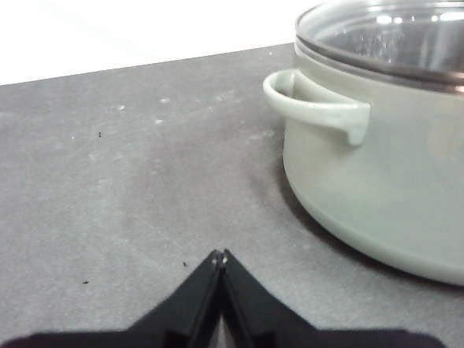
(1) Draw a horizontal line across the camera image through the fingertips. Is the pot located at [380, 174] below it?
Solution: No.
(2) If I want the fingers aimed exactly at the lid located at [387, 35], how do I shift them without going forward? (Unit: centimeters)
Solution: That's 14.8 cm right and 8.8 cm up.
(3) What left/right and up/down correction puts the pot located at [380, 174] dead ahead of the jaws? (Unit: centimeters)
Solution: Go 9.1 cm right and 0.8 cm up.
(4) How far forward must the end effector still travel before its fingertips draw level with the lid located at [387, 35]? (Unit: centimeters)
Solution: 23.1 cm or so.
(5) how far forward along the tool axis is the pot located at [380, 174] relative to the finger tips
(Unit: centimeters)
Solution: I'd say 7.9 cm.
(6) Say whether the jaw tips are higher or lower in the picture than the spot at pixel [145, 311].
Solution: The jaw tips are higher in the picture.
